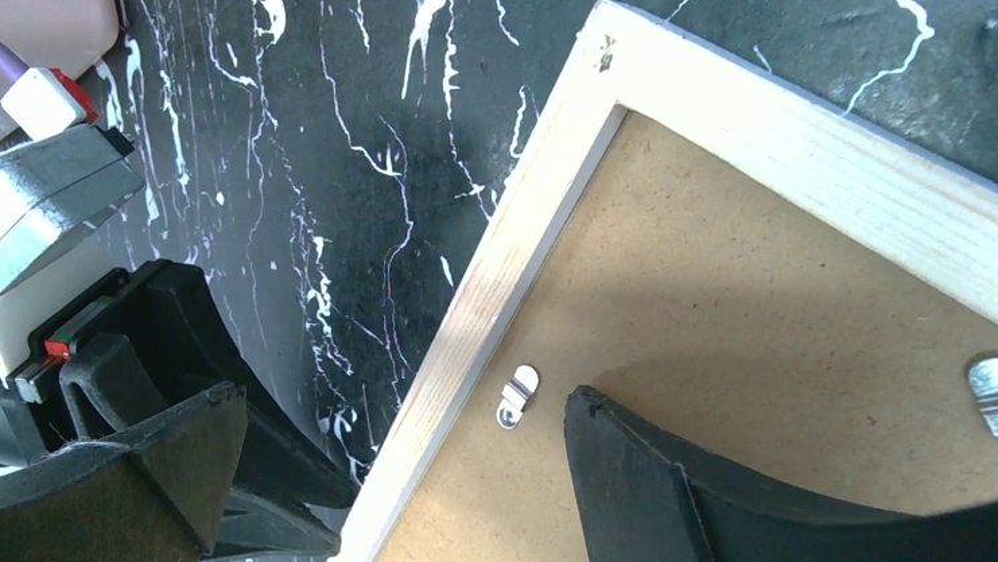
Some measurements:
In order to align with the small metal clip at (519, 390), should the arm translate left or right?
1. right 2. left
1.
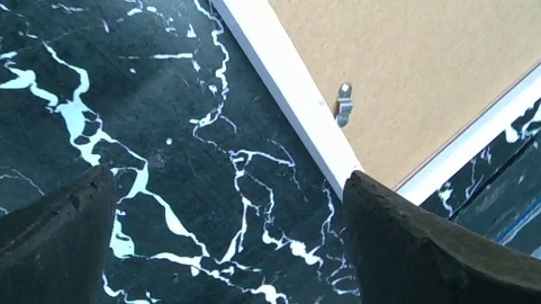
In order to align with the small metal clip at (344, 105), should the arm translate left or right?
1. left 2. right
2.
